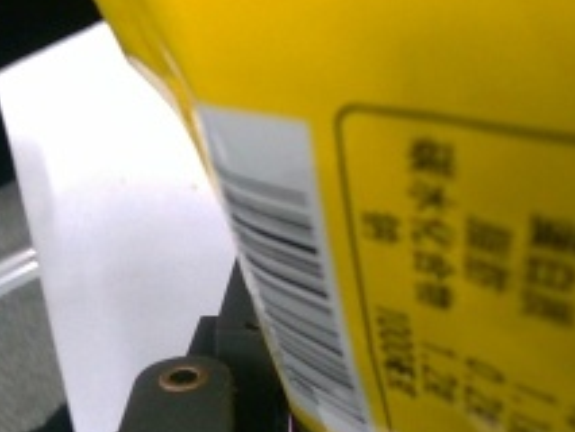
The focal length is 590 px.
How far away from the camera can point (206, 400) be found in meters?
0.075

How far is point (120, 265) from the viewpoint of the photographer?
0.825ft

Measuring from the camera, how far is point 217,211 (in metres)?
0.256

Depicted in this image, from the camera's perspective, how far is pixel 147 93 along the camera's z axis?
0.327 m

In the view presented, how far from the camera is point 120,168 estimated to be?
0.959ft

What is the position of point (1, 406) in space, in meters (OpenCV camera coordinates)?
(-0.517, 0.346, 1.062)

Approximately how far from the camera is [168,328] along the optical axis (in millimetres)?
223

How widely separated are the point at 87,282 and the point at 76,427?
6.5 cm

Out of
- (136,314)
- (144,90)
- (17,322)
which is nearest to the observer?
(136,314)

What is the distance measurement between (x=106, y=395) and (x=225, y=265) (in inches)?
2.57

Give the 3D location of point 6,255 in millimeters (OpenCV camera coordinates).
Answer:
(-590, 84, 1258)

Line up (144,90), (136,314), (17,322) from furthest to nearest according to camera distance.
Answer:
(17,322), (144,90), (136,314)

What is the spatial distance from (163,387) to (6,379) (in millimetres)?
1171

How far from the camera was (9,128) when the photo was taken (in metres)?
0.340

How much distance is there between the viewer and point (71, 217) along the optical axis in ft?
0.916

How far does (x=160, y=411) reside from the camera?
0.073 meters

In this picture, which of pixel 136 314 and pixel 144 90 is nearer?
pixel 136 314

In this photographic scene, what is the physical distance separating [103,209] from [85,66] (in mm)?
125

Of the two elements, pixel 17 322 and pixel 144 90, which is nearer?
pixel 144 90

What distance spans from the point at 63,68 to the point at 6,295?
1003 mm

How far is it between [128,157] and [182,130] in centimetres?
3.0

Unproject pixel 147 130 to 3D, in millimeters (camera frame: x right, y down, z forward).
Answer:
(-71, -43, 305)
